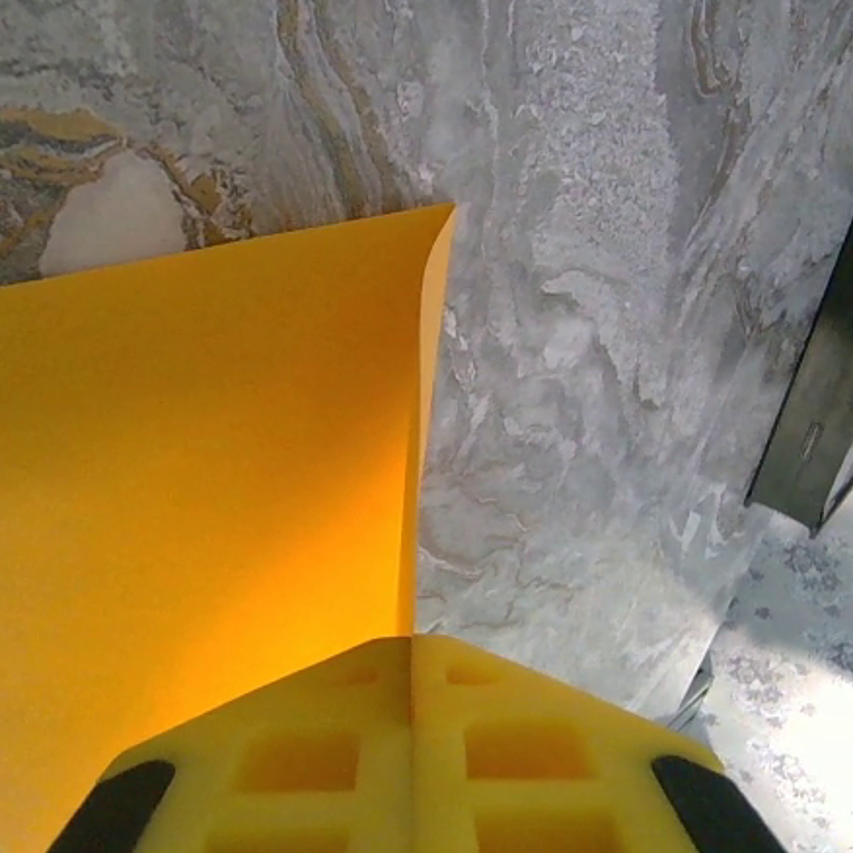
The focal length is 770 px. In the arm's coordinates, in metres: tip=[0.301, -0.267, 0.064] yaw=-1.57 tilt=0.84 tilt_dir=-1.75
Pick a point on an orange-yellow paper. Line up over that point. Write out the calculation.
Orange-yellow paper: at (162, 452)
Going straight down, the gripper lands at: (187, 507)
Error right in the image ≈ -0.002 m
Error up in the image ≈ 0.012 m
Image right, in the arm's axes = (cos(yaw), sin(yaw)) = (cos(-1.57), sin(-1.57)) = (0.001, -1.000)
Image up, in the arm's axes = (-sin(yaw), cos(yaw)) = (1.000, 0.001)
Move = error right × image right + error up × image up = -0.002 × (0.001, -1.000) + 0.012 × (1.000, 0.001) = (0.012, 0.002) m
Goal = tip + move = (0.301, -0.267) + (0.012, 0.002) = (0.313, -0.265) m
Length of the move = √(0.012² + 0.002²) = 0.012 m
Lined up already (within 0.02 m)? 0.012 < 0.02, so yes
